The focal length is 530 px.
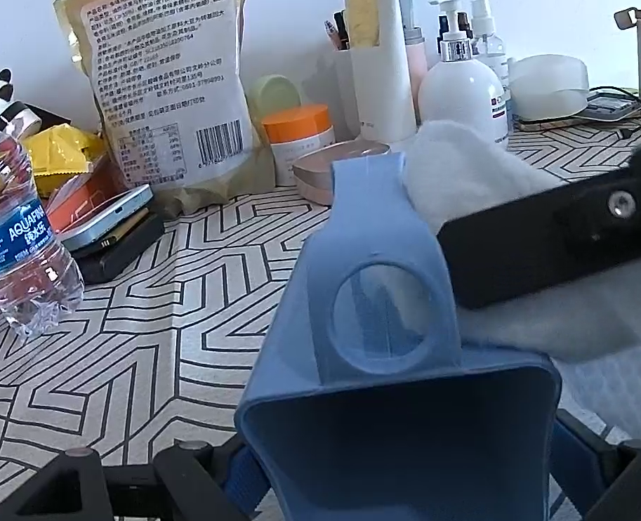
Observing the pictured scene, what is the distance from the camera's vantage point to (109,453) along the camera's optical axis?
20.6 cm

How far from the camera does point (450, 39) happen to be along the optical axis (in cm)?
40.3

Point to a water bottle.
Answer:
(10, 221)

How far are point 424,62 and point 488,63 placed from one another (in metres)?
0.06

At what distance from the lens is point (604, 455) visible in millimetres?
89

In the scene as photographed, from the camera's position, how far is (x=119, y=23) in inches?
15.86

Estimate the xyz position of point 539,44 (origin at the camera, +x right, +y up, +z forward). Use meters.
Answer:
(0.256, 0.270, 0.561)

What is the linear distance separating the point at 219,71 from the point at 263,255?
16.9 cm

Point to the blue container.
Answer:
(407, 425)

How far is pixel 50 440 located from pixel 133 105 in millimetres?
293

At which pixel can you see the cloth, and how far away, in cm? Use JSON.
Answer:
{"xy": [611, 312], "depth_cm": 8.5}

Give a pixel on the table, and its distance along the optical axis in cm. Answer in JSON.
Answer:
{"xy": [140, 354], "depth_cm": 26.8}

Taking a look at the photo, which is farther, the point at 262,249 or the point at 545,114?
the point at 545,114

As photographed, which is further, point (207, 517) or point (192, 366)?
point (192, 366)

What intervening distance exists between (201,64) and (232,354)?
10.33 inches

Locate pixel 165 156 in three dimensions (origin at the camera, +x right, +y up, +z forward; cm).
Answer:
(-13.3, 8.8, 42.6)

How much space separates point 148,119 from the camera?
418 mm

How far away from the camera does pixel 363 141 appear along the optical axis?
43.8 centimetres

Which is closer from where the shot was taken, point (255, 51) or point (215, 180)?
point (215, 180)

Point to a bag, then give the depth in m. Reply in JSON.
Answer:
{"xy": [168, 74], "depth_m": 0.407}

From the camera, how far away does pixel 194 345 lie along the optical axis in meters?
0.27

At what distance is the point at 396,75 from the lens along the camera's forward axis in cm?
40.3
